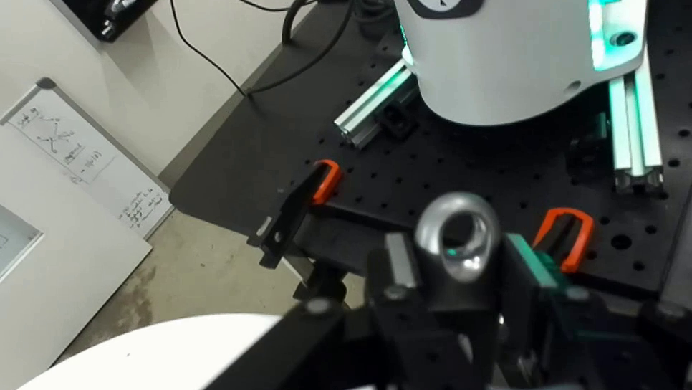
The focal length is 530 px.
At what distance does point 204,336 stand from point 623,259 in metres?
0.371

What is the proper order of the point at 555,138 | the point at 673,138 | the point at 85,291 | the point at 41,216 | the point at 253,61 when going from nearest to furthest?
the point at 673,138 → the point at 555,138 → the point at 41,216 → the point at 85,291 → the point at 253,61

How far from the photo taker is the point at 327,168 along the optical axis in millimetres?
453

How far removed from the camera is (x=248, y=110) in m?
0.604

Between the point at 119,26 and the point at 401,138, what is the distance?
132.9 centimetres

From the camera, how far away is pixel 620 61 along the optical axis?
35.3cm

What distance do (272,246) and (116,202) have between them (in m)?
1.434

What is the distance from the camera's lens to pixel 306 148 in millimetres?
513

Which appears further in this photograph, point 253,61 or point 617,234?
point 253,61

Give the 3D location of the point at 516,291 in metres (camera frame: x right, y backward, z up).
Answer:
(0.050, -0.152, -0.028)

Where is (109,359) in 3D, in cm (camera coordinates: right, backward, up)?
(-24.4, -54.1, -17.0)

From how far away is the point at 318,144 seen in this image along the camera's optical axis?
0.493 m

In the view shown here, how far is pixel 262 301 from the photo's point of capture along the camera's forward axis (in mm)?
1442

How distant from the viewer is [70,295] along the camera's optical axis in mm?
1586

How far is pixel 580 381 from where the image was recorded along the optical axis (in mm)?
103

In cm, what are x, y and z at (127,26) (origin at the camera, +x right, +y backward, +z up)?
(-61.9, -151.9, 47.9)

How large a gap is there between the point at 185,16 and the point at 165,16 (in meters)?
0.069

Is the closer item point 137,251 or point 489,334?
point 489,334

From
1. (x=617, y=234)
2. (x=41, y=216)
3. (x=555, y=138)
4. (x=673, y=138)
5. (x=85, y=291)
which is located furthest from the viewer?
(x=85, y=291)

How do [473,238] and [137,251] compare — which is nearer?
[473,238]

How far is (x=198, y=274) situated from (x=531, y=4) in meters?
1.443

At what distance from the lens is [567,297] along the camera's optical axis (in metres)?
0.128

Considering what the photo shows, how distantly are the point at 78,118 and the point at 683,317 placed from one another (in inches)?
65.29
